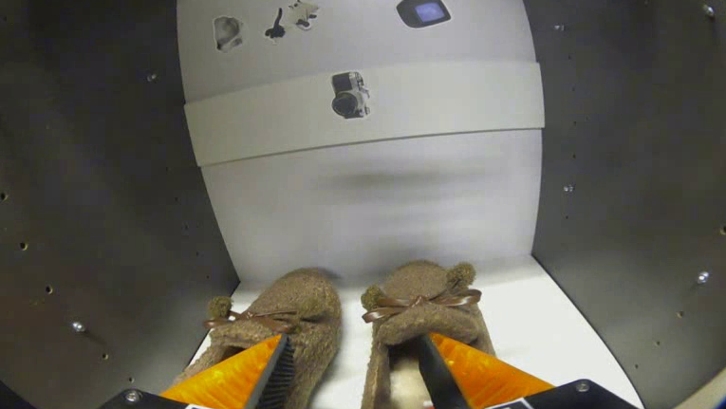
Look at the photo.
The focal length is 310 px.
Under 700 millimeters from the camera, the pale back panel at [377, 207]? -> Yes.
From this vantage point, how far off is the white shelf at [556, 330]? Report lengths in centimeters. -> 19.9 centimeters.
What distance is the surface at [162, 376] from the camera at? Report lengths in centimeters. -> 16.6 centimeters.
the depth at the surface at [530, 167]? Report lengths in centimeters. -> 27.7 centimeters.
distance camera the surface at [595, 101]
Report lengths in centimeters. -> 16.7 centimeters.
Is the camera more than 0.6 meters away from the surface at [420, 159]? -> No.
